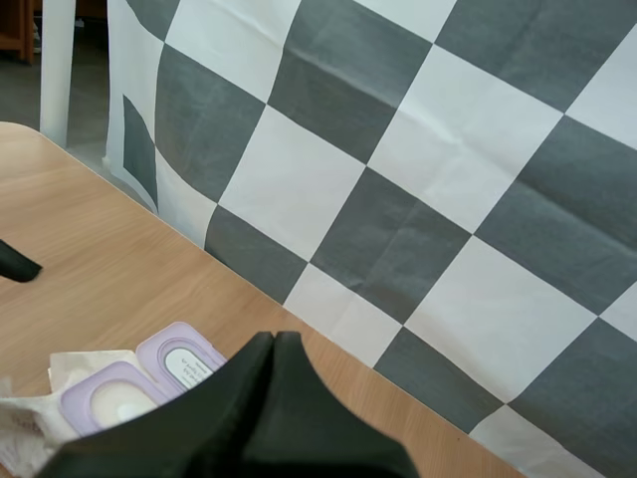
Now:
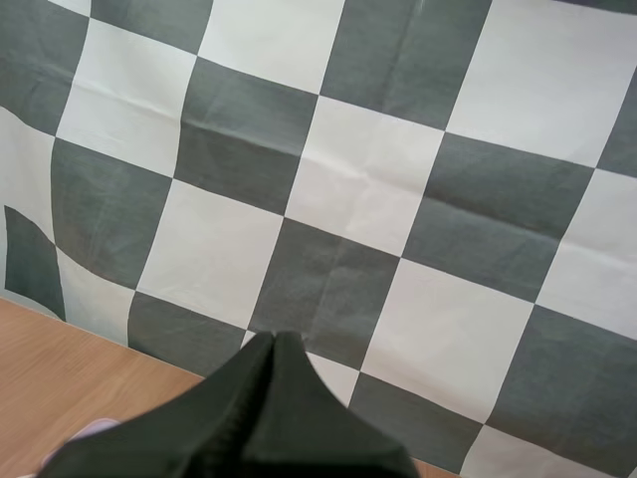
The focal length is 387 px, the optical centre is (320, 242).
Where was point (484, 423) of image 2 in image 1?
[505, 403]
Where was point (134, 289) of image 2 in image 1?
[217, 202]
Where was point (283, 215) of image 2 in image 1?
[365, 164]
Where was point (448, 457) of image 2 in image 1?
[462, 418]
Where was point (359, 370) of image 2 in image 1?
[402, 325]
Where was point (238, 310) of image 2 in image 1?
[304, 242]
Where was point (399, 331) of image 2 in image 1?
[450, 301]
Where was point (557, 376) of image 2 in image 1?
[595, 388]
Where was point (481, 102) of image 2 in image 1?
[621, 88]
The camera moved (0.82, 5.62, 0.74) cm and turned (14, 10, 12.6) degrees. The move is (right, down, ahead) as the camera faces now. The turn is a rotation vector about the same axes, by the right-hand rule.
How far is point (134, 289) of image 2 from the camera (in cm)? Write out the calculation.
Same point in image 1: (217, 202)
Lens distortion: small
With the camera's turn undone = (217, 202) rotated by (-14, -10, -12.6) degrees = (143, 330)
Shift in y = 330 − 289 = 41 px
Pixels from centre = 330 − 242 = 88 px
Depth = (focal length × move down − pixels from centre × move ahead) / shift = (387 × 5.62 − 88 × 0.74) / 41 = (2174.94 − 65.12) / 41 = 2109.82 / 41 = 51.5 cm
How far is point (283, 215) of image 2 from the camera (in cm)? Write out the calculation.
Same point in image 1: (365, 164)
Lens distortion: small
With the camera's turn undone = (365, 164) rotated by (-14, -10, -12.6) degrees = (290, 259)
Shift in y = 259 − 215 = 44 px
Pixels from centre = 259 − 242 = 17 px
Depth = (focal length × move down − pixels from centre × move ahead) / shift = (387 × 5.62 − 17 × 0.74) / 44 = (2174.94 − 12.58) / 44 = 2162.36 / 44 = 49.1 cm
